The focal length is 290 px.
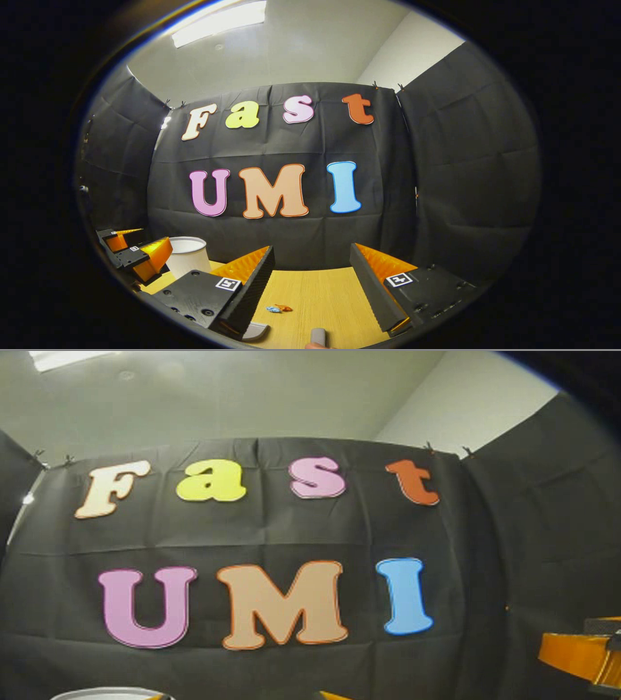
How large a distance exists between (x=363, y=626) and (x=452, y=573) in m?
0.312

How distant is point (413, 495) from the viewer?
788 mm

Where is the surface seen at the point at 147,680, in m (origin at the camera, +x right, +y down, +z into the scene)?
(-0.343, 0.373, 0.456)

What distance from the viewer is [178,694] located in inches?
18.05

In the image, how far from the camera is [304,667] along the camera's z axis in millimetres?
541

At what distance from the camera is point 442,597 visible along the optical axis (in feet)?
2.208

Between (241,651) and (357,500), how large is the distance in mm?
498

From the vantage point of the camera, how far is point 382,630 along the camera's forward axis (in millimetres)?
605

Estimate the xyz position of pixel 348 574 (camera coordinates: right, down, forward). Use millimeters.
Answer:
(87, 122, 638)

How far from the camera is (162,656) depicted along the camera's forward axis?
19.05 inches

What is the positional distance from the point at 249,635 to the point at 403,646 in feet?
1.206

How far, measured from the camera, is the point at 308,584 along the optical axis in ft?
1.989

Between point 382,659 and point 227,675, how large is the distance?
0.357m

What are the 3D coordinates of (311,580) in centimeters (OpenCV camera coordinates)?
(0.4, 13.5, 61.2)

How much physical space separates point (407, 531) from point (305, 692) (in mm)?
515

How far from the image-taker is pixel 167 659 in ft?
1.583

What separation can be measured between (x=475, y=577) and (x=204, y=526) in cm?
73.4

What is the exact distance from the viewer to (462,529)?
0.751 m
